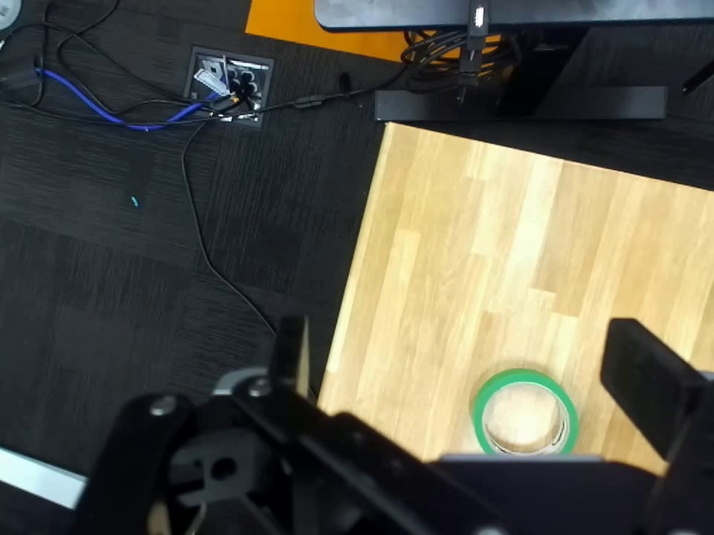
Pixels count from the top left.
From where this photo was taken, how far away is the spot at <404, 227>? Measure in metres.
0.58 m or so.

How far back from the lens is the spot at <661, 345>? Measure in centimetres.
I'd say 14 cm.

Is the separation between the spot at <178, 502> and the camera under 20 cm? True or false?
true

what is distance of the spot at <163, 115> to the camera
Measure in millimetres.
Roughly 1429 mm from the viewpoint.

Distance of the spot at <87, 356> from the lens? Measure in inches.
I'd estimate 59 in.

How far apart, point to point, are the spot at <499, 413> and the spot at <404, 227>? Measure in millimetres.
The distance is about 220 mm.

